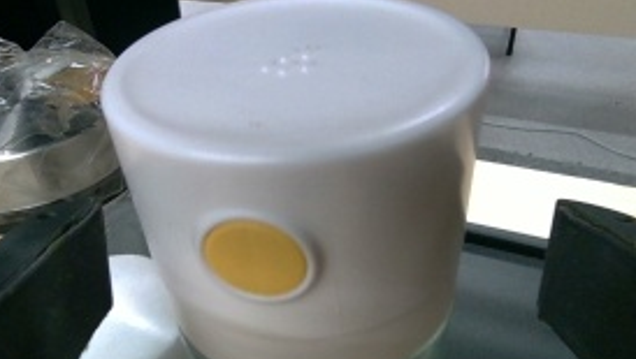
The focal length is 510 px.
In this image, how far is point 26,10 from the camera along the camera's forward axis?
959 millimetres

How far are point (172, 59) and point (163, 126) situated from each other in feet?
0.071

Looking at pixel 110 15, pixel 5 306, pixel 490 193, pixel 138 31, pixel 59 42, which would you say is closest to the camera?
pixel 5 306

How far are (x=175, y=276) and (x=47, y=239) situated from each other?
0.79 inches

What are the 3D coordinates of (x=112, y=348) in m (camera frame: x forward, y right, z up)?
(0.142, -0.060, -0.050)

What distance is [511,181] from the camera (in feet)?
0.955

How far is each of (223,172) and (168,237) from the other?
0.062ft

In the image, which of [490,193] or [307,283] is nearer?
[307,283]

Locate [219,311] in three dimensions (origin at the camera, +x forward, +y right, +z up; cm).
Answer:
(7.6, -1.5, -2.0)

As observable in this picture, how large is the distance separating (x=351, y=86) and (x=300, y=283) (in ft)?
0.093

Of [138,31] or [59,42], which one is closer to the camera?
[59,42]

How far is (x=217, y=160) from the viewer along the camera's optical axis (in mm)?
60

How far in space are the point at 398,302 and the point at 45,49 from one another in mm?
104

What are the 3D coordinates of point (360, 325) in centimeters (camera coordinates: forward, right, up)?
(7.6, 0.6, -2.2)

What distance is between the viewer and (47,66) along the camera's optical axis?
0.391ft

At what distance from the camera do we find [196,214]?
0.065m

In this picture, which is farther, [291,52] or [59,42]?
[59,42]

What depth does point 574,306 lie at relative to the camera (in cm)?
8.7

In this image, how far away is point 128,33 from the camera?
1.118 meters

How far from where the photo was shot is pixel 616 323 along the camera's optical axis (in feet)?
0.256

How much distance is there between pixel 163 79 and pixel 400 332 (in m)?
0.055

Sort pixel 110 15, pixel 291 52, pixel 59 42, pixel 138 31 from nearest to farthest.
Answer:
pixel 291 52 → pixel 59 42 → pixel 110 15 → pixel 138 31

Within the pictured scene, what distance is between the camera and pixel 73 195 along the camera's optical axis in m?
0.111
